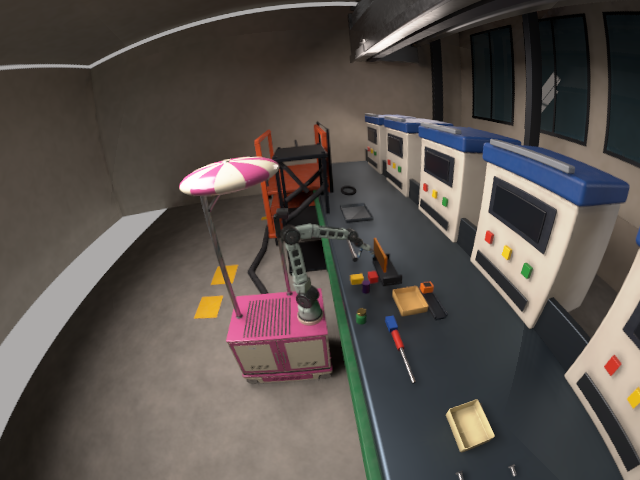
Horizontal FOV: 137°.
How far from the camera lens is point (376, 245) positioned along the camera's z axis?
6.449 feet

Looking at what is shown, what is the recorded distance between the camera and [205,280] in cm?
350.2

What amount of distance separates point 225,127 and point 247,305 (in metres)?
5.186

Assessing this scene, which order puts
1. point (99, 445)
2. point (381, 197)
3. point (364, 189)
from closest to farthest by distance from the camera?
1. point (99, 445)
2. point (381, 197)
3. point (364, 189)

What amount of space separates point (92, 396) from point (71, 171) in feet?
18.041

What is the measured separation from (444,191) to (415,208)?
2.407ft

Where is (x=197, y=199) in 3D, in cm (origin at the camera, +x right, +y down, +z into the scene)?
(-325.6, -107.7, 656.6)

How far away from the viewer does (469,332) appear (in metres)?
1.385

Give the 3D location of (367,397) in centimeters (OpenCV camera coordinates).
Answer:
(23.2, 76.8, 113.8)

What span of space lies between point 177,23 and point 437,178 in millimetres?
6735

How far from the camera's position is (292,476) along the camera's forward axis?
4.370ft

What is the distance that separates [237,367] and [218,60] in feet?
20.498

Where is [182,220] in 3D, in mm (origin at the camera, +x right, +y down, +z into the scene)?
(-3173, -450, 5622)

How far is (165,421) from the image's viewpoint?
1656 mm

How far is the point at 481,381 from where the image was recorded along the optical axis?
107.9 cm

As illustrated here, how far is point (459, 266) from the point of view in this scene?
1.975 meters

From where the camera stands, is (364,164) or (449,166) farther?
(364,164)

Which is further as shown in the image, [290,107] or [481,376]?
[290,107]

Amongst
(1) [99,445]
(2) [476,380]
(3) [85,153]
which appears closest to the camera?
(2) [476,380]

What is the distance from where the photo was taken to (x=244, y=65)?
511.7 centimetres

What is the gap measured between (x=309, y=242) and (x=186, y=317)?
207.2 cm

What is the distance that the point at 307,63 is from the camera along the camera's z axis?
5.241m

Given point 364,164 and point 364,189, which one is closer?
point 364,189
